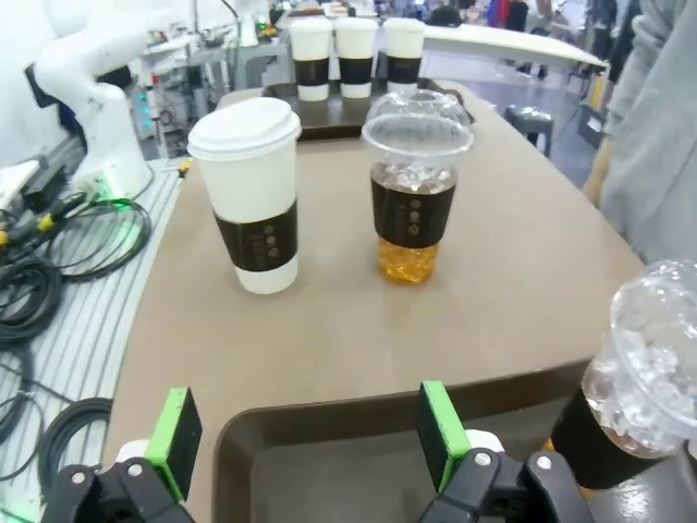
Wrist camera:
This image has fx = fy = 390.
> Identify whichever of the surface at (x=661, y=303) and the surface at (x=375, y=116) lies farther from the camera.
The surface at (x=375, y=116) is more distant.
> depth from camera for the surface at (x=80, y=454)
Answer in cm.
36.9 cm, roughly.
> Is the surface at (x=150, y=251) nearer than 40 cm to the camera or not? Return a boolean.
False
> What's the camera depth reading for the surface at (x=214, y=25) in cm?
It's about 223.2 cm away.
> How far away from the viewer does the surface at (x=490, y=193) sit in cm?
I'd estimate 51.5 cm.
